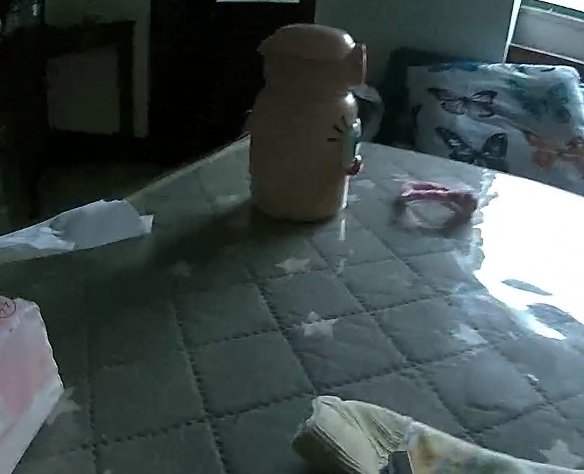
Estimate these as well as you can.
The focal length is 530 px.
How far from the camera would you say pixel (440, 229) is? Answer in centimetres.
Depth: 42.5 cm.
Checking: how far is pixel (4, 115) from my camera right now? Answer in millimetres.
Close to 2757 mm.
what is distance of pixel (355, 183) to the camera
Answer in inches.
Estimated at 20.2 in.
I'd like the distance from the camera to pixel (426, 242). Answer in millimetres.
It's about 401 mm away.
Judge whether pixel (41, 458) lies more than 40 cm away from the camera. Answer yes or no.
no
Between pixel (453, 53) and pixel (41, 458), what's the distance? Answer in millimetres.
1997 mm or so.
